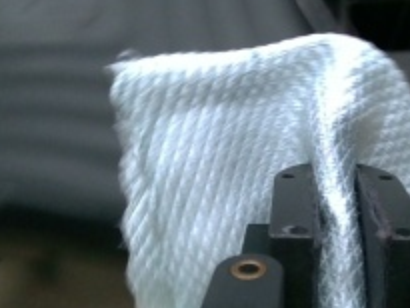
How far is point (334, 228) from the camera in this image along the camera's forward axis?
0.080 metres

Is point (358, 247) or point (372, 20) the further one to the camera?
point (372, 20)

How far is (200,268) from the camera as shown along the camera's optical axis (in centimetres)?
9.6

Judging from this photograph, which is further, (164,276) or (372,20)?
(372,20)

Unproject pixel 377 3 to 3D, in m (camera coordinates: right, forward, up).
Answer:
(0.650, 1.575, 0.576)

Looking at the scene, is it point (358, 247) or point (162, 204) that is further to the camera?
point (162, 204)

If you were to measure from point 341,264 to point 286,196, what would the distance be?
1.6 centimetres

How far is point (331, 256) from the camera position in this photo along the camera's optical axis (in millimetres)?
77

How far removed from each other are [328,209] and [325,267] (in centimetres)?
1.2

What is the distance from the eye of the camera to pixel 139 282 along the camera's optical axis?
0.101 meters

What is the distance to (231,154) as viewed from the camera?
3.94 inches

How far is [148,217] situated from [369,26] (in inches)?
68.60

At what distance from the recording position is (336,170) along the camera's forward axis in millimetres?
84

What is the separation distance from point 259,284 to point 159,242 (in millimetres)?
42

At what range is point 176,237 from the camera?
9.9cm

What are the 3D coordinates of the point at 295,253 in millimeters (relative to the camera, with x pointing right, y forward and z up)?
(14, 68, -16)

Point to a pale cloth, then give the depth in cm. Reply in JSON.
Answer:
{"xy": [267, 159], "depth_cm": 9.7}

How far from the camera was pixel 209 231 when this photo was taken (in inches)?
3.81
